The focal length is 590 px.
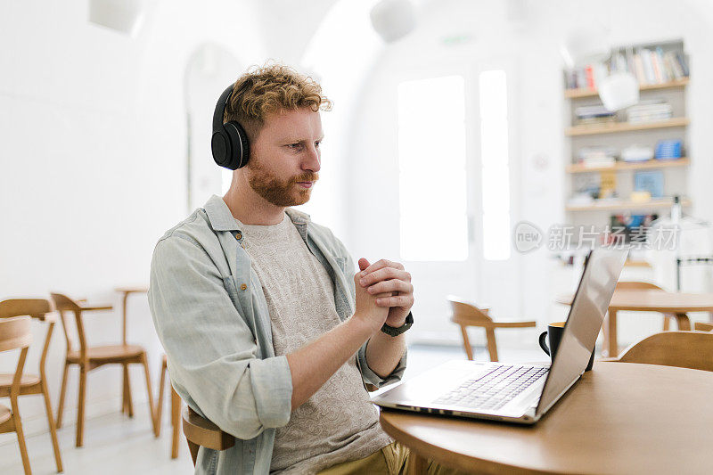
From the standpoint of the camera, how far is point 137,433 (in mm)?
3330

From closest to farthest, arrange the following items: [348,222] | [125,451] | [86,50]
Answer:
[125,451]
[86,50]
[348,222]

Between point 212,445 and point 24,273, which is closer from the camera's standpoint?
point 212,445

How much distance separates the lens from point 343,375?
1295 mm

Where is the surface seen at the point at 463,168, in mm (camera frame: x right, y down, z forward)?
(1068, -688, 5938)

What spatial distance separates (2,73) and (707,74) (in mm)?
5313

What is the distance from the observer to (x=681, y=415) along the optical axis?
0.94m

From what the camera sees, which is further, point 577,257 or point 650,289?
point 577,257

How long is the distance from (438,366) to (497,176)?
4792mm

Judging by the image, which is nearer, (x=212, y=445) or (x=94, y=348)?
(x=212, y=445)

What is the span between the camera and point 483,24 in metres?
5.82

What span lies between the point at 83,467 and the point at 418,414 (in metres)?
2.46

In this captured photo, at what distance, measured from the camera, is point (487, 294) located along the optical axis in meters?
5.85

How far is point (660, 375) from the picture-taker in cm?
122

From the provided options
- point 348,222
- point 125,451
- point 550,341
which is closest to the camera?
point 550,341

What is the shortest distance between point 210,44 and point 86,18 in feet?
3.63

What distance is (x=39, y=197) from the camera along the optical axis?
11.3ft

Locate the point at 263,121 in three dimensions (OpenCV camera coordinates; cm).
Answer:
(-20, -25, 130)

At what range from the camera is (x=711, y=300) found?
9.66 feet

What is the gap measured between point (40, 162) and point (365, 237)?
3.58m

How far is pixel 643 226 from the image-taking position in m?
5.38

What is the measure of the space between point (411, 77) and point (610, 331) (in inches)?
144

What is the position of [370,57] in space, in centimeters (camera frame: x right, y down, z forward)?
(14, -186, 611)
